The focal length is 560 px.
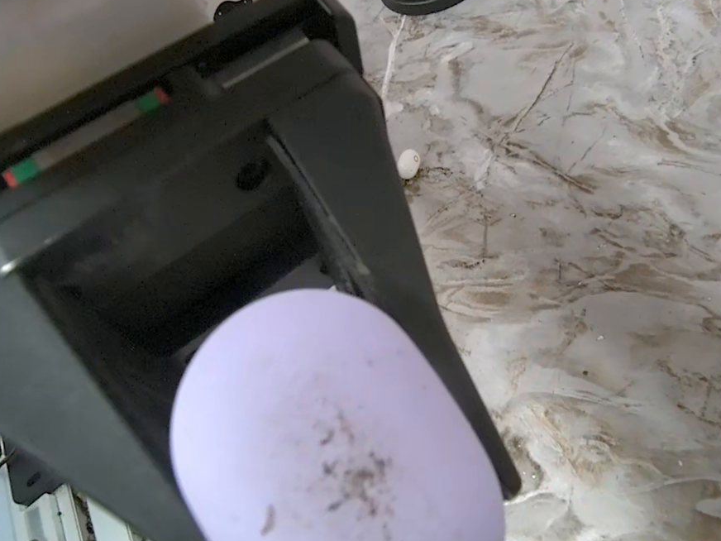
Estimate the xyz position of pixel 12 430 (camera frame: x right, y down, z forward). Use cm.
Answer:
(-5.2, 2.3, 9.6)

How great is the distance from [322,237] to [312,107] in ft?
0.08

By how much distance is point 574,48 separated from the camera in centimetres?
42.0

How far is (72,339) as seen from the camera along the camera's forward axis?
9.7 centimetres

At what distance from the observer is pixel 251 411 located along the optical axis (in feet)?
0.28

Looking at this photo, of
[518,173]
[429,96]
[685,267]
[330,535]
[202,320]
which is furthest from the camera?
[429,96]

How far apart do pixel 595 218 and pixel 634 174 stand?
0.04 m

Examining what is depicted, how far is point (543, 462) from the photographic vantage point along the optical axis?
0.28 meters

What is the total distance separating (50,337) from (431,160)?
352 millimetres

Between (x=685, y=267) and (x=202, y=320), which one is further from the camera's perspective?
(x=685, y=267)

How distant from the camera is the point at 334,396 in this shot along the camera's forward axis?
86 mm

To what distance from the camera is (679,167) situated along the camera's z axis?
1.089ft

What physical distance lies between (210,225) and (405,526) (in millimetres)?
68

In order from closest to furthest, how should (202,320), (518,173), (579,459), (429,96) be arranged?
1. (202,320)
2. (579,459)
3. (518,173)
4. (429,96)

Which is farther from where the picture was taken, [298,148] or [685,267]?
[685,267]

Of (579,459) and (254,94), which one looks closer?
(254,94)

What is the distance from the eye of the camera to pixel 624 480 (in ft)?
0.85

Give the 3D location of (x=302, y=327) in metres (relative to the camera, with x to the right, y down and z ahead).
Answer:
(-0.008, 0.008, 0.090)

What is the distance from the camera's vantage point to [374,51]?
0.51 meters

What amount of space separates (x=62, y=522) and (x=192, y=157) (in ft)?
1.21

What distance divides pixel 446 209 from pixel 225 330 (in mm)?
316

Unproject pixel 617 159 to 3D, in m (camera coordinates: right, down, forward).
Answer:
(0.175, -0.071, 0.356)

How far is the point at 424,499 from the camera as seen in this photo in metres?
0.08
